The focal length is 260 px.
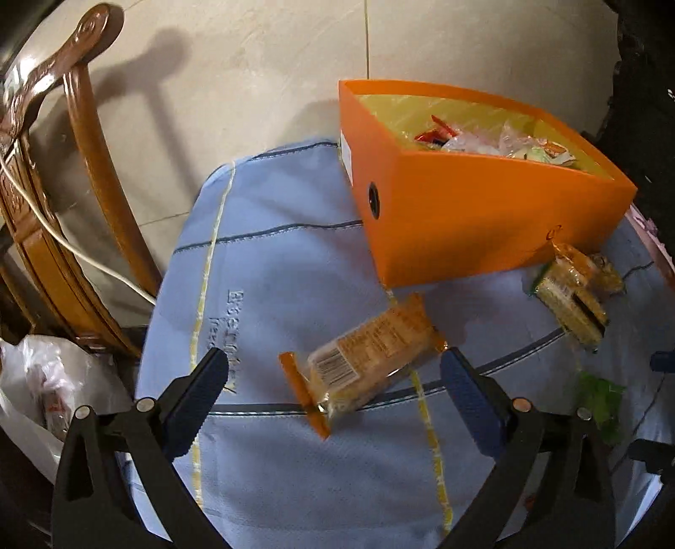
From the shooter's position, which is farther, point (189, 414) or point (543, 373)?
point (543, 373)

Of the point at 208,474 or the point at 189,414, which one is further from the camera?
the point at 208,474

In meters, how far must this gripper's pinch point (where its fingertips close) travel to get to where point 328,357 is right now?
0.03

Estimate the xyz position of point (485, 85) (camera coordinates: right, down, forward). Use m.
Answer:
(0.227, -0.288, 0.256)

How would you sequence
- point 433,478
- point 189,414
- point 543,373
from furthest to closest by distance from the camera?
1. point 543,373
2. point 433,478
3. point 189,414

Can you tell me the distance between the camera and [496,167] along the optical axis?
115mm

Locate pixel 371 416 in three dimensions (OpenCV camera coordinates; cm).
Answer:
(2.6, 9.2, 15.7)

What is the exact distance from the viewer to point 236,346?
0.20 m

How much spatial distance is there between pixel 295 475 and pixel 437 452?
0.314 feet

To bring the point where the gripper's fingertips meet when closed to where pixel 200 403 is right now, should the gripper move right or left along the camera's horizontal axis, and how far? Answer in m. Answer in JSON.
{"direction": "left", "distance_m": 0.049}

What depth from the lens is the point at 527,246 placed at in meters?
0.18

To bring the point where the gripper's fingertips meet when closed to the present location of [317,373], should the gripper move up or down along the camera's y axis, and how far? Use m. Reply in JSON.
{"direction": "down", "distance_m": 0.024}

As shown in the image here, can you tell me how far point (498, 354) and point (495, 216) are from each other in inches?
4.22

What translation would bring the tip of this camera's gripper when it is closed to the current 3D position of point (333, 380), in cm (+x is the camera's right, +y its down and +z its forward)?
(0.0, 2.7, 2.0)

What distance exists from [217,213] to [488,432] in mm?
342

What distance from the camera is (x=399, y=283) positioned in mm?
210

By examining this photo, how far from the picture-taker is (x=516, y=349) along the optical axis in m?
0.17

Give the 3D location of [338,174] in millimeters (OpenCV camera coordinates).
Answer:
(7, -134, 316)

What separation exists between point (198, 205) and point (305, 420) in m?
0.31

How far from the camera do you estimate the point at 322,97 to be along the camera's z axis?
28.5cm

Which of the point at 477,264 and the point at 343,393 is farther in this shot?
the point at 477,264

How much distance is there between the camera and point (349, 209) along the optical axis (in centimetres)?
27.8

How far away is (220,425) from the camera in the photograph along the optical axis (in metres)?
0.16

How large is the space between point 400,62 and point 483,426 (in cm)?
37.8

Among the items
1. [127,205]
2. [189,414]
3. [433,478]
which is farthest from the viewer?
[127,205]

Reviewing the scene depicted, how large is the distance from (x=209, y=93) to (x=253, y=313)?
29.8 centimetres

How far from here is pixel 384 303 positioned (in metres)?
0.21
